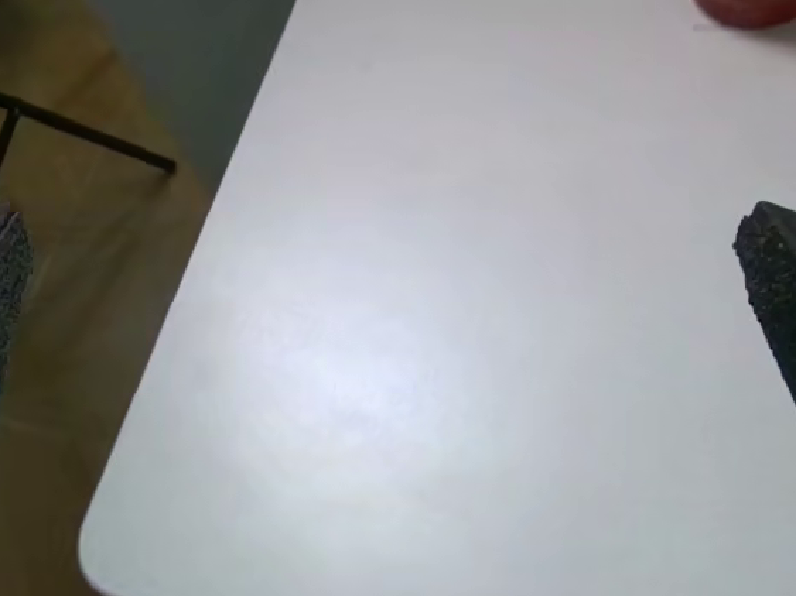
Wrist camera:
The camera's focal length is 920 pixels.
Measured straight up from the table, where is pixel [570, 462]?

0mm.

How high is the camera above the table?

423mm.

